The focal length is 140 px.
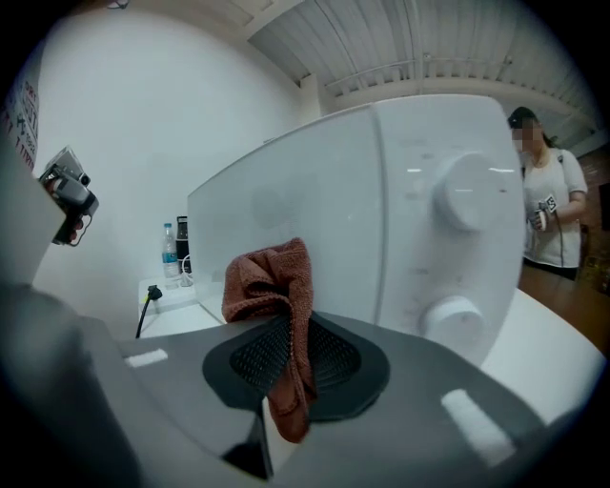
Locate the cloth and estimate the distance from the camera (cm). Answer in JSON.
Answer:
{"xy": [272, 287], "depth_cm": 10.8}

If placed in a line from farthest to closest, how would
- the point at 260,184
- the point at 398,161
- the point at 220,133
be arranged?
the point at 220,133 > the point at 260,184 > the point at 398,161

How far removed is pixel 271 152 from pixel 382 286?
147mm

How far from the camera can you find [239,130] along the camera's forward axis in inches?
29.79

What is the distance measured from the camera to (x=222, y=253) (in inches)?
7.45

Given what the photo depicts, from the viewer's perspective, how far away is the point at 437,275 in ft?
0.225

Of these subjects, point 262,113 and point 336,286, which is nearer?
point 336,286

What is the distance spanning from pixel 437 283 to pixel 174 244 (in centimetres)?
79.9

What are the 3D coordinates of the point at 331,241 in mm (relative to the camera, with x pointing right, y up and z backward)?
(19, 0, -103)

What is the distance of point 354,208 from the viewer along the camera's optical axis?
0.297 feet

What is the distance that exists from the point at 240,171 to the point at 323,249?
0.433ft

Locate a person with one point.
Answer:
(548, 211)

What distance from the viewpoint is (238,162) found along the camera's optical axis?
0.493 feet

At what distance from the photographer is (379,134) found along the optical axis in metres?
0.075

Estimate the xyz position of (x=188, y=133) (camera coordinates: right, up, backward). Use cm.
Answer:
(-59.0, 54.7, -50.6)

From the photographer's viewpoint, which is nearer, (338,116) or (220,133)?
(338,116)

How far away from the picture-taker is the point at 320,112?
122.6cm

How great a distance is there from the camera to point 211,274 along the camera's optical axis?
0.731 ft

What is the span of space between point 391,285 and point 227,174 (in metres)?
0.212

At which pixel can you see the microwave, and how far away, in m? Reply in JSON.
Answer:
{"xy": [315, 211], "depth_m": 0.106}
